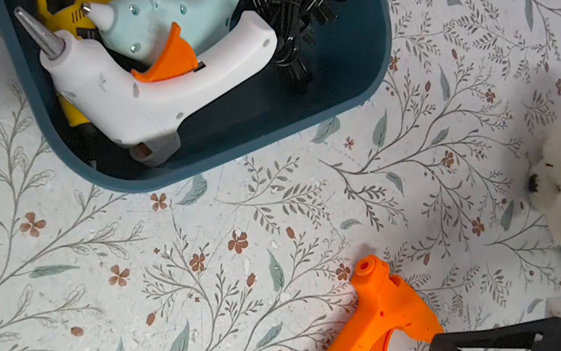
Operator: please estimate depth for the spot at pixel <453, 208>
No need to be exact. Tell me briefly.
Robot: The camera sees the spot at pixel <453, 208> at a depth of 17in.
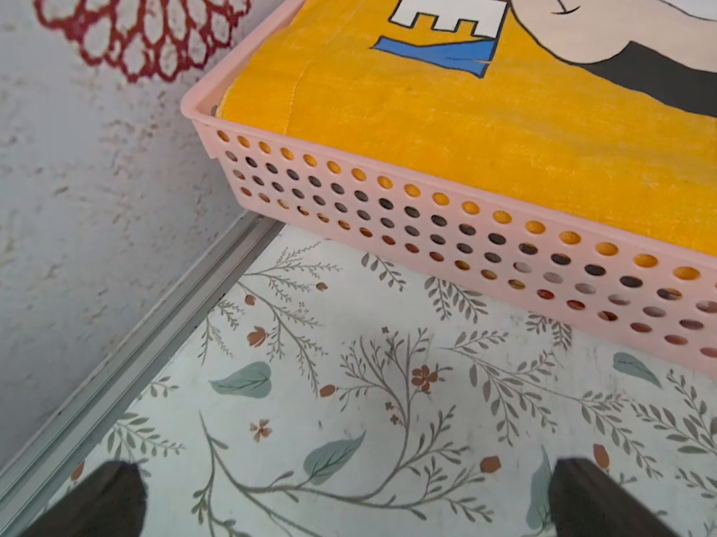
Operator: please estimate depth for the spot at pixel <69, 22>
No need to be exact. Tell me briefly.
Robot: The camera sees the spot at pixel <69, 22> at a depth of 9in.
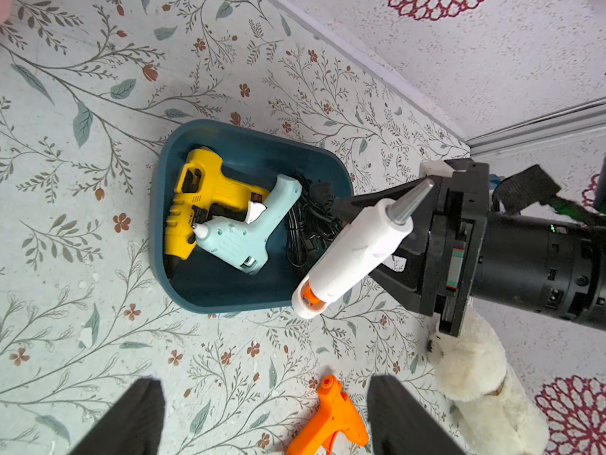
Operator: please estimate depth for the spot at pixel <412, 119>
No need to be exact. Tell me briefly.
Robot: The camera sees the spot at pixel <412, 119> at a depth of 25in.
